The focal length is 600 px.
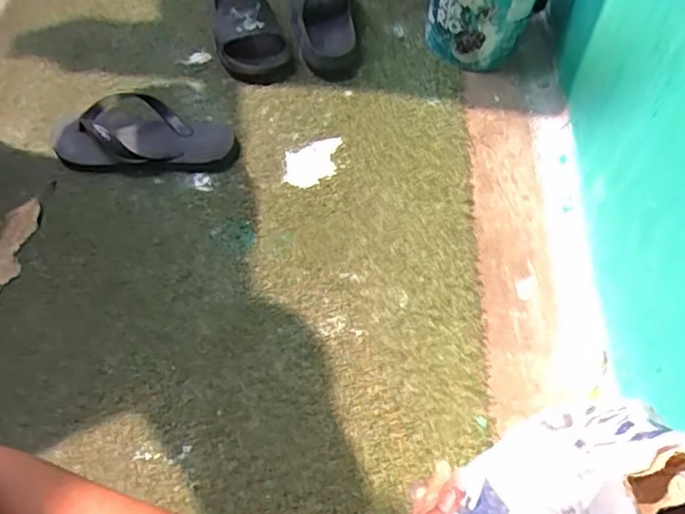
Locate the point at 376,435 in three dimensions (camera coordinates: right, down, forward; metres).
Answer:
(0.034, 0.176, 0.589)

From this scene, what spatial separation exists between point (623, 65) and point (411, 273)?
351 millimetres

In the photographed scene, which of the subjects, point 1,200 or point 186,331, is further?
point 1,200

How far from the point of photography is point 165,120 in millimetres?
857

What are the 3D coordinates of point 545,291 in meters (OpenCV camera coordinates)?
(0.248, 0.043, 0.736)

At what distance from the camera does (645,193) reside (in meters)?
0.593

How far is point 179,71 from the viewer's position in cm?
98.8

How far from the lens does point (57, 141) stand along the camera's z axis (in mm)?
870

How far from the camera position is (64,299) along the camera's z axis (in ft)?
2.307

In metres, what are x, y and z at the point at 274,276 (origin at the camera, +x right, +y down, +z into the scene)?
(-0.080, 0.023, 0.704)

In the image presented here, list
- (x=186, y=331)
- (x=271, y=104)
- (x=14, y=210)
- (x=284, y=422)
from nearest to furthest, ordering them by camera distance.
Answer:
(x=284, y=422) < (x=186, y=331) < (x=14, y=210) < (x=271, y=104)

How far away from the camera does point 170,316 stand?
26.71 inches

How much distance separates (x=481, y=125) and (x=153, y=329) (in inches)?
21.11

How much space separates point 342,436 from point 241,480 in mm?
105

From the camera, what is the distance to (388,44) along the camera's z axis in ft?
3.158

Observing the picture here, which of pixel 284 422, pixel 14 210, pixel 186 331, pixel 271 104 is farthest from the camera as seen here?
pixel 271 104

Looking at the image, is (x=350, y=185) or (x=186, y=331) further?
(x=350, y=185)

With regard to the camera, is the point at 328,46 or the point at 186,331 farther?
the point at 328,46

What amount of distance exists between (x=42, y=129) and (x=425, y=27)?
0.611 meters

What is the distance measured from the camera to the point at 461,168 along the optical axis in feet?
2.641

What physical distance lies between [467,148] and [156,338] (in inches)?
18.95

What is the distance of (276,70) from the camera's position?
3.021 feet

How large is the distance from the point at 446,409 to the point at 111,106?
2.077ft
